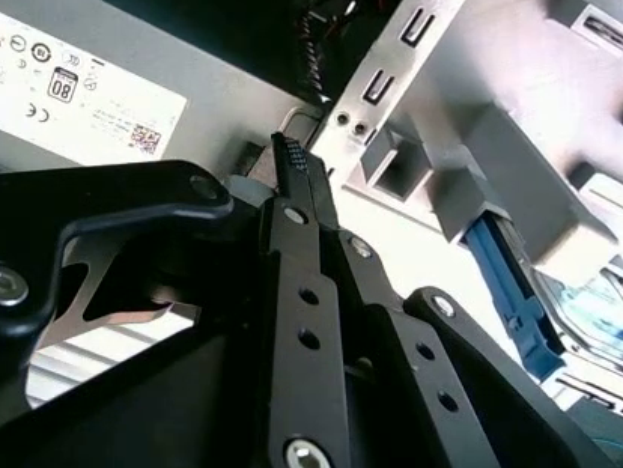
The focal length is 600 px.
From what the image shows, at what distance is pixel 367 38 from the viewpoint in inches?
7.95

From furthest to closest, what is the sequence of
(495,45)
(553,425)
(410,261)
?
(410,261) > (495,45) > (553,425)

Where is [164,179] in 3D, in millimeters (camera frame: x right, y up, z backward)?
(-28, 10, -111)

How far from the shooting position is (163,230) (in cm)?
10.5

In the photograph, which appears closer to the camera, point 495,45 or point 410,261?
point 495,45

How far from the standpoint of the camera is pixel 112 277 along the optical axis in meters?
0.106

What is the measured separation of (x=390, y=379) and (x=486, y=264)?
27.8 cm

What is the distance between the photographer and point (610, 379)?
0.301 metres

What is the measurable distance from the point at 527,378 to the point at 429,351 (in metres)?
0.021

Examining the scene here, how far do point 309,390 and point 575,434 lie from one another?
0.157 ft

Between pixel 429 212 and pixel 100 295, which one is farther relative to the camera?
pixel 429 212

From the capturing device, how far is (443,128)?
38.6 centimetres

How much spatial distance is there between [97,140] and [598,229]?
0.210 metres

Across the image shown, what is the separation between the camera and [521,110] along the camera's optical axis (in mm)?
382

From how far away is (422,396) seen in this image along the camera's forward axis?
3.30 inches

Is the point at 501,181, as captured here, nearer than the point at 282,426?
No

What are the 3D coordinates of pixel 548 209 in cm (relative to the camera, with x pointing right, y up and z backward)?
(10.7, 1.1, -28.4)

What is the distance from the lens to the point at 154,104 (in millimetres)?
207

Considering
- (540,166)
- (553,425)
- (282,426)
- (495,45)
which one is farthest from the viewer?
(495,45)

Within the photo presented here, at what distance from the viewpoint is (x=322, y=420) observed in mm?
70

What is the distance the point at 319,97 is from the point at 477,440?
0.162 meters

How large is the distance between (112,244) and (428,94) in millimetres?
309

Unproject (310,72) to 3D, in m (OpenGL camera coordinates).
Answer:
(-0.001, 0.065, -0.240)
